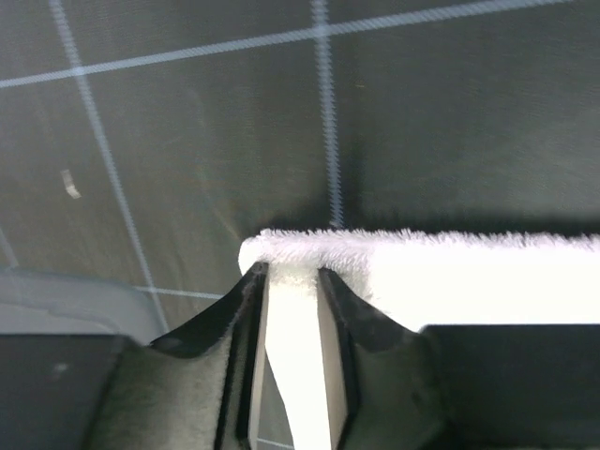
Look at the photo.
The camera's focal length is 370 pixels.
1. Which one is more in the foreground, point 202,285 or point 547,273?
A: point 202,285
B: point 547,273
B
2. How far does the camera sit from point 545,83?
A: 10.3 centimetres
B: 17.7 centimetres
A
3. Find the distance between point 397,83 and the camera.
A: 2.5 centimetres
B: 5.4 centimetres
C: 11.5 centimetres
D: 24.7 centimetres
C
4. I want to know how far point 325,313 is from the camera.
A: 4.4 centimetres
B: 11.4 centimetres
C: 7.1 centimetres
B
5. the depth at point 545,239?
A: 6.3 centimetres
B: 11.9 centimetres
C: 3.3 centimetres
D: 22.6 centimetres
B
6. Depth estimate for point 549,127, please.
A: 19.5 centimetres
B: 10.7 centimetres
B
